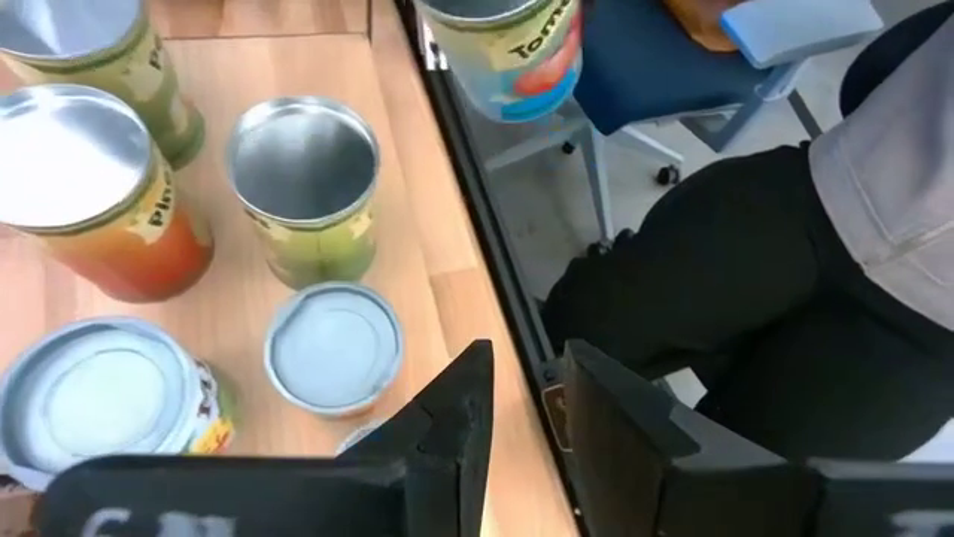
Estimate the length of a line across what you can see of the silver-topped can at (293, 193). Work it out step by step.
Actual size: about 5.7 cm
Endpoints: (236, 193), (371, 193)
Apparent size = 371 - 236 = 135 px
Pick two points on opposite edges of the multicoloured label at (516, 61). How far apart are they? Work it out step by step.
Actual size: about 5.1 cm
Endpoints: (451, 66), (580, 58)
Apparent size = sqrt((580 - 451)^2 + (66 - 58)^2) = 129 px
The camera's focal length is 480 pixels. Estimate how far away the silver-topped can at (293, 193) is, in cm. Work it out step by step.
Depth = focal length * actual size / apparent size = 480 * 5.7 / 135 = 20.3 cm
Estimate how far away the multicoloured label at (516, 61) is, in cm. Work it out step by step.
Depth = focal length * actual size / apparent size = 480 * 5.1 / 129 = 19.0 cm
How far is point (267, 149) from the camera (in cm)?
21.2
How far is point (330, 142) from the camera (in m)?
0.223
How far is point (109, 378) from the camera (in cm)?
18.8
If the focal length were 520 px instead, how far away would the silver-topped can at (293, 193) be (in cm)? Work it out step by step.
Depth = focal length * actual size / apparent size = 520 * 5.7 / 135 = 22.0 cm
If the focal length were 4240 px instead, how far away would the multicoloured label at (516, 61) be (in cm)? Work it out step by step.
Depth = focal length * actual size / apparent size = 4240 * 5.1 / 129 = 167.6 cm
